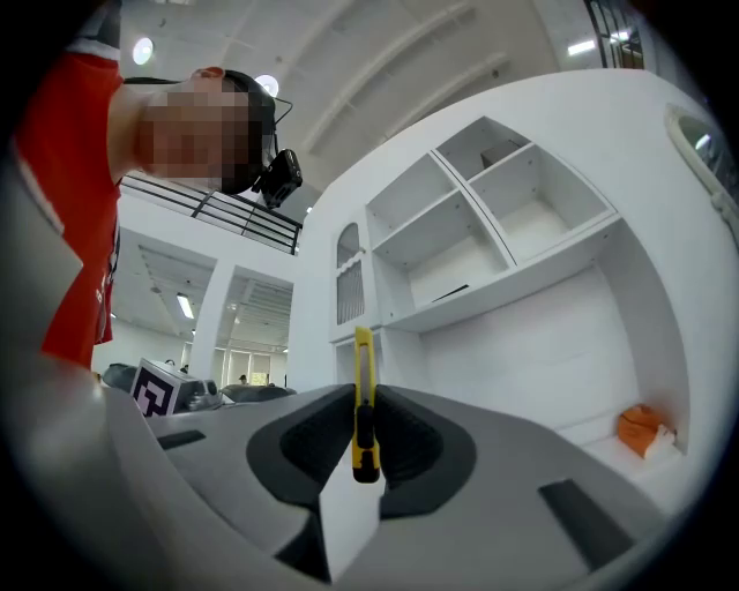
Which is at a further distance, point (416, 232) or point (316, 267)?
point (316, 267)

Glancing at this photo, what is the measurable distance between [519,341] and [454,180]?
542 mm

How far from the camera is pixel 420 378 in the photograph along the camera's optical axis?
566 millimetres

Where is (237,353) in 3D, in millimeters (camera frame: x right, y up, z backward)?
(-4219, -1858, -4516)

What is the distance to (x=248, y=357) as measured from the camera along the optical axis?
4.721 m

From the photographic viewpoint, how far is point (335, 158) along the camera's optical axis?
2885 millimetres

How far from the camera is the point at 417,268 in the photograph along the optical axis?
0.776 meters

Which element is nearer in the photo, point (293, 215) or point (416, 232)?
point (416, 232)

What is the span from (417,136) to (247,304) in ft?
9.805

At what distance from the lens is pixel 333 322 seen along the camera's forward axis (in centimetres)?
71.4

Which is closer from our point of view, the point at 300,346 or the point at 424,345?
the point at 424,345

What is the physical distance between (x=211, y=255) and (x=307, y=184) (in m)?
2.349

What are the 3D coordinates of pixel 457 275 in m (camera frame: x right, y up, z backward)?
(0.332, 0.075, -0.635)

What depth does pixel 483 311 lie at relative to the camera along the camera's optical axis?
51.0 cm

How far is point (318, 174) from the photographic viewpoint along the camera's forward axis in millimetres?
3070

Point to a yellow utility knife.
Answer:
(363, 360)

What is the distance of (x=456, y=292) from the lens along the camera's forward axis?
402mm

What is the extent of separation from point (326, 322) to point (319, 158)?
333.8 cm
